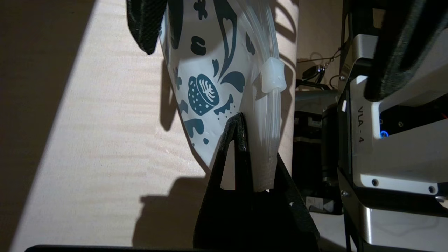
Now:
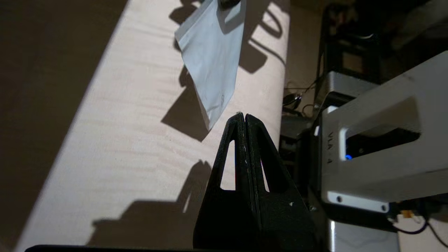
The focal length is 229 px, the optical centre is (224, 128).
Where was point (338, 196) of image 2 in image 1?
[374, 179]
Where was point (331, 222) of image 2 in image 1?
[366, 208]
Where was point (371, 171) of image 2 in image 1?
[413, 150]
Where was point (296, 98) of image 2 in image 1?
[319, 70]
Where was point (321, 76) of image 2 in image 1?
[346, 41]
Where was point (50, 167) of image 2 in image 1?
[32, 181]
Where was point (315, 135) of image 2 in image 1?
[343, 110]
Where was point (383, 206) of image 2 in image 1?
[430, 188]
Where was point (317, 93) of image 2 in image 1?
[343, 62]
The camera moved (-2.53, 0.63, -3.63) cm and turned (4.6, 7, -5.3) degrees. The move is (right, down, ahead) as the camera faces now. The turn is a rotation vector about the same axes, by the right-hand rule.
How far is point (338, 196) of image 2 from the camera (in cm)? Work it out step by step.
In image 1: (374, 179)
Lens distortion: small
Without the rotation = (374, 179) rotated by (-4.6, -7, 5.3) degrees = (334, 206)
Shift in y = 206 - 196 = 10 px
Pixels from centre = 206 - 128 = 78 px
Depth = (focal length * move down - pixels from centre * move ahead) / shift = (229 * 0.63 - 78 * (-3.63)) / 10 = (144.27 - (-283.14)) / 10 = 427.41 / 10 = 42.7 cm
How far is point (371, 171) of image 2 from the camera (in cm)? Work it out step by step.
In image 1: (413, 150)
Lens distortion: small
Without the rotation = (413, 150) rotated by (-4.6, -7, 5.3) degrees = (369, 181)
Shift in y = 181 - 171 = 10 px
Pixels from centre = 181 - 128 = 53 px
Depth = (focal length * move down - pixels from centre * move ahead) / shift = (229 * 0.63 - 53 * (-3.63)) / 10 = (144.27 - (-192.39)) / 10 = 336.66 / 10 = 33.7 cm
